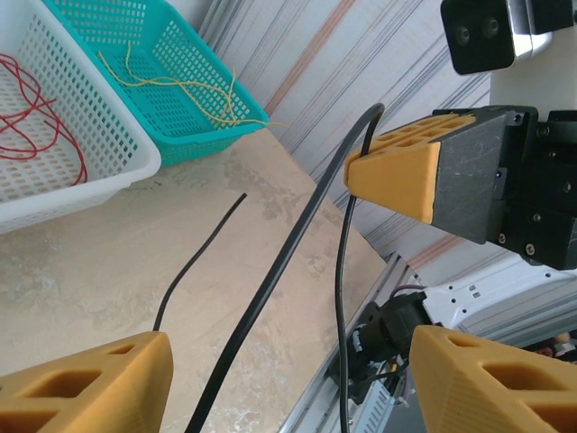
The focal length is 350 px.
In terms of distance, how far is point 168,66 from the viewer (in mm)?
719

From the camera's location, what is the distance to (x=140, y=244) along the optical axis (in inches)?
18.51

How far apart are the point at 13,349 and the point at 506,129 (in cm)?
43.1

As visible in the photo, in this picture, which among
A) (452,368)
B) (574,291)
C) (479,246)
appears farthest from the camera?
(479,246)

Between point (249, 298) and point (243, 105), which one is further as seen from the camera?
point (243, 105)

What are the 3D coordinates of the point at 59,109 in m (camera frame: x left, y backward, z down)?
(0.315, -0.484, -0.146)

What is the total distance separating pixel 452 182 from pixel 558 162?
0.049 metres

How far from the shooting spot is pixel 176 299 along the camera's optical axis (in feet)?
1.493

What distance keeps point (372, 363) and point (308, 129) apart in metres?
0.548

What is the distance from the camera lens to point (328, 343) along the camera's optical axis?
561 millimetres

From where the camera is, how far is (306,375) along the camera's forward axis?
0.501 meters

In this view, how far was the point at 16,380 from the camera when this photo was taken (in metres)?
0.068

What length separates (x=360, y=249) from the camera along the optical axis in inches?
30.34

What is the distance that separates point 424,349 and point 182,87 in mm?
726

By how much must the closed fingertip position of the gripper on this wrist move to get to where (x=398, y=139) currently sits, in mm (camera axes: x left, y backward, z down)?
(-55, -77, -71)

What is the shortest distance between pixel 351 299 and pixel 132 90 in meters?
0.555

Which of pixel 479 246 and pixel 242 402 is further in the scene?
pixel 479 246

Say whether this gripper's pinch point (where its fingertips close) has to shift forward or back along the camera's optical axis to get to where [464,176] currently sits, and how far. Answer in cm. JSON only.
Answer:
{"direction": "forward", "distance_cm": 5.9}

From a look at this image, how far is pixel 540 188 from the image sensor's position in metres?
0.158

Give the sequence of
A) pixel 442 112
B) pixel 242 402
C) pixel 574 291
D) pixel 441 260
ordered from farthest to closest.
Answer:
pixel 441 260 → pixel 574 291 → pixel 242 402 → pixel 442 112

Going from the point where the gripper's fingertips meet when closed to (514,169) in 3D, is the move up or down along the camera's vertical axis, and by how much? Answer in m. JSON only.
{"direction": "up", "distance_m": 0.056}

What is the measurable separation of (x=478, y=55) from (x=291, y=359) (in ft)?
1.456

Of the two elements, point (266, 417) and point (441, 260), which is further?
point (441, 260)

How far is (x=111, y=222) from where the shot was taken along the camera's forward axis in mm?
465

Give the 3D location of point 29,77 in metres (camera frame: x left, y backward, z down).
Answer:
(0.365, -0.496, -0.196)

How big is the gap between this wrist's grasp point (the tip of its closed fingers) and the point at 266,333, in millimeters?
434

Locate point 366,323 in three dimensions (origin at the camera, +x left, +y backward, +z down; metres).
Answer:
(-0.143, -0.615, 0.191)
